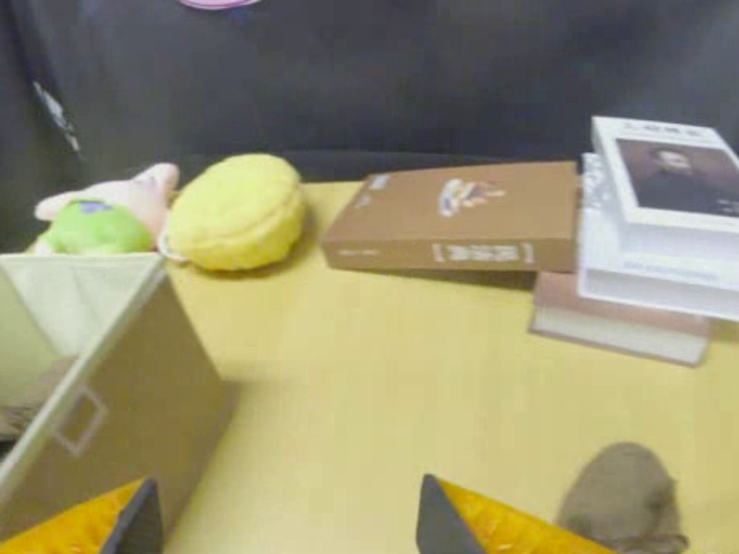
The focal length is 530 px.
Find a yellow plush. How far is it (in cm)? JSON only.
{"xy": [236, 215], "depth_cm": 56.6}
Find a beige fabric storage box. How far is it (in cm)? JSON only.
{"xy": [129, 424], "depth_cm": 31.2}
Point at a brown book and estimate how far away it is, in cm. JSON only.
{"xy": [465, 215], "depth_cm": 51.4}
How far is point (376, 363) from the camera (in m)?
0.459
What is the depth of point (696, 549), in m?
0.232
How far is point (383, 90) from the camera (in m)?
0.819
